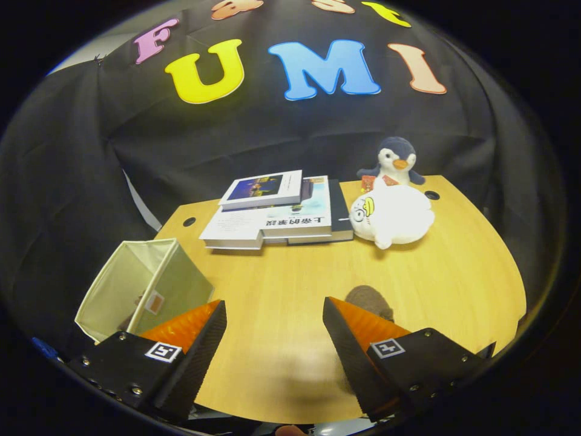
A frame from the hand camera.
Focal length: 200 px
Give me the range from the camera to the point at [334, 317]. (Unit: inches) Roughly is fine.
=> Around 5 inches.
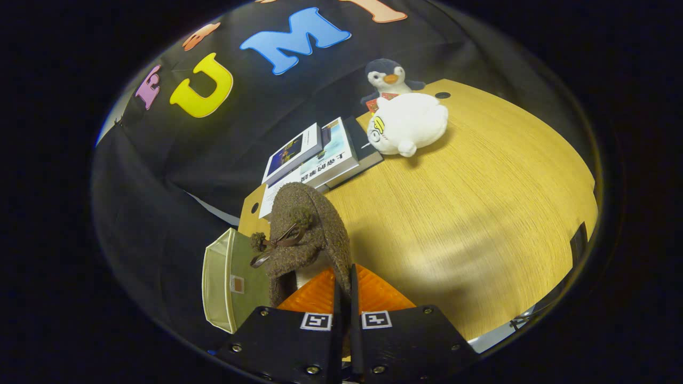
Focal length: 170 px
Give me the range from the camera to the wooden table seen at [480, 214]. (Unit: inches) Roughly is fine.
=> Around 9 inches.
